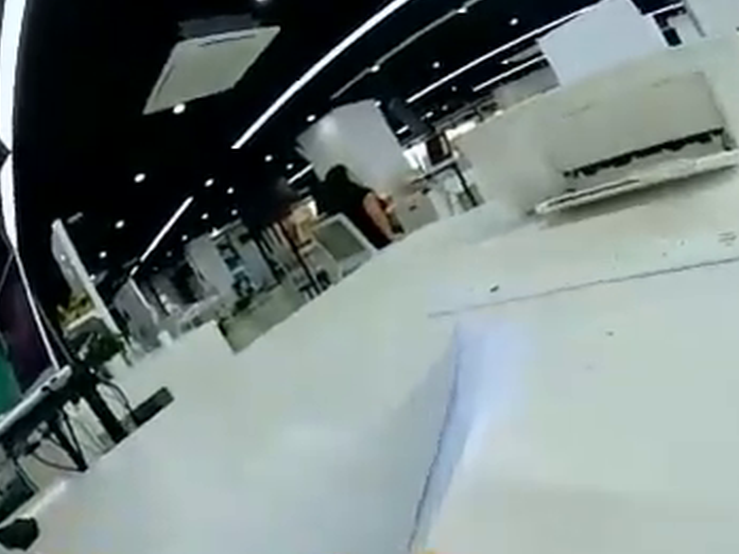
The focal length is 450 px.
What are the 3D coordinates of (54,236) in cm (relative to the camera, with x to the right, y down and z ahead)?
(-263.9, -46.8, 310.7)

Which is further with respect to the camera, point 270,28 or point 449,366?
point 270,28

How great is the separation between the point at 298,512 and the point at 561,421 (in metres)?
0.130

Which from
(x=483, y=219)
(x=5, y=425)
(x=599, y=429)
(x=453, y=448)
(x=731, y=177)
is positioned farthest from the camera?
(x=483, y=219)

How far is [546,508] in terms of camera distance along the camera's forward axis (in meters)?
0.123

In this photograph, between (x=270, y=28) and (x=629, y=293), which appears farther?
(x=270, y=28)

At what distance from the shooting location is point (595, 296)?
26.2 cm

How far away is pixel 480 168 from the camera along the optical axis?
0.603 metres

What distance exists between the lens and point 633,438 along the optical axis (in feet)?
0.430

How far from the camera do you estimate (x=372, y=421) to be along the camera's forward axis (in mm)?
252

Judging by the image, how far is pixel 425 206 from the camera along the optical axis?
351.2cm

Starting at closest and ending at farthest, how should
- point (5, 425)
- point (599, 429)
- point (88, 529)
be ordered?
1. point (599, 429)
2. point (88, 529)
3. point (5, 425)

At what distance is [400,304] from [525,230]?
0.638 feet

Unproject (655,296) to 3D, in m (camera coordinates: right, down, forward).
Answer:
(0.162, 0.004, 0.219)

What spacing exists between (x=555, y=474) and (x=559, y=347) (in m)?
0.101

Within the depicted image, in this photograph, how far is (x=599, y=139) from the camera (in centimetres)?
51.3

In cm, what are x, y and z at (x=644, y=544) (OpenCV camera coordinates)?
(7.7, 6.9, 8.9)

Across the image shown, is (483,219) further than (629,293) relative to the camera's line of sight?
Yes

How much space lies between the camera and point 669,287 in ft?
0.721

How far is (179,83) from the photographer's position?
307.0cm

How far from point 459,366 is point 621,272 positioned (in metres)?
0.131

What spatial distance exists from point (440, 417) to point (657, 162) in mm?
479

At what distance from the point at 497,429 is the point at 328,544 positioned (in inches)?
3.49
